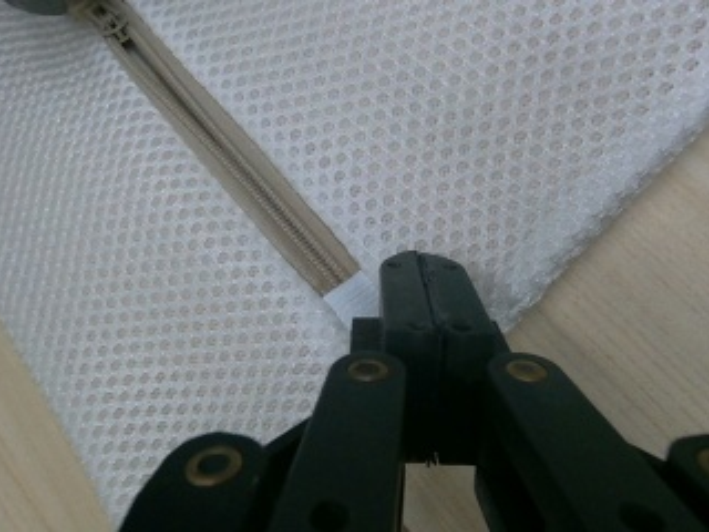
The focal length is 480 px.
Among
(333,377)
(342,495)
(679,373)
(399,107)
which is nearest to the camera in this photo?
(342,495)

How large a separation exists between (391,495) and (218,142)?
0.348ft

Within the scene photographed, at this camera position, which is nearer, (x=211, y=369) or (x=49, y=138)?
(x=211, y=369)

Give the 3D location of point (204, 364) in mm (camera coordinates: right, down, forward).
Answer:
(-37, 25, 122)

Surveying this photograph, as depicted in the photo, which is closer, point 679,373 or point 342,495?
point 342,495

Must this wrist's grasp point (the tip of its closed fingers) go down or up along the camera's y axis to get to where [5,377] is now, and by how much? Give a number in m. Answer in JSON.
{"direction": "down", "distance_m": 0.023}

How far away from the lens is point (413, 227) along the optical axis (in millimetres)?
112

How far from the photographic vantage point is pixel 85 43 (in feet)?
0.47

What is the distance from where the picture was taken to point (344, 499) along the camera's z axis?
0.05m

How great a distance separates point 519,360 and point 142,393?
0.10m

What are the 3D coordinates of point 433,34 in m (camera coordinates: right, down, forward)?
(0.019, -0.057, 0.117)

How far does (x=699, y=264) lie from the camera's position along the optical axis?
0.10 metres

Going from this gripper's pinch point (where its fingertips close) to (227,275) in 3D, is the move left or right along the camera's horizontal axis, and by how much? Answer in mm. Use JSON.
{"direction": "left", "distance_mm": 46}

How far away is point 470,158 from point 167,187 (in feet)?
0.26

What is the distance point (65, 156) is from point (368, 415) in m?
0.13

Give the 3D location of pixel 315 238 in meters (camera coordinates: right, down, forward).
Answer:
(-0.009, -0.007, 0.119)

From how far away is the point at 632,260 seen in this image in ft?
0.33

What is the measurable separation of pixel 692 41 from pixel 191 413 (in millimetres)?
144

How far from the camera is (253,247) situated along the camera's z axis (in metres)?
0.12

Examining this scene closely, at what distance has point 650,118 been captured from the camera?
0.10m

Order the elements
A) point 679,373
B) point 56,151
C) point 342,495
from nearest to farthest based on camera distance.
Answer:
point 342,495
point 679,373
point 56,151

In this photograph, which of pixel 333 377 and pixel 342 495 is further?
pixel 333 377

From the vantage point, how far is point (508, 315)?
0.342ft

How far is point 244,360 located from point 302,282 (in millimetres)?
24

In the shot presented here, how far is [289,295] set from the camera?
0.12m

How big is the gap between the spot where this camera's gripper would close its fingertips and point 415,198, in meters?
0.03

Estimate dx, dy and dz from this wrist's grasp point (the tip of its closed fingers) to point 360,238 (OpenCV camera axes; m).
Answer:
(-0.012, -0.015, 0.004)
